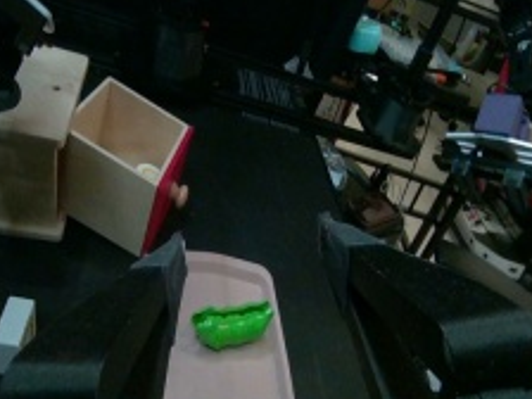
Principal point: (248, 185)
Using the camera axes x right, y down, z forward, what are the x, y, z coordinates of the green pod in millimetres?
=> -12, 111, 393
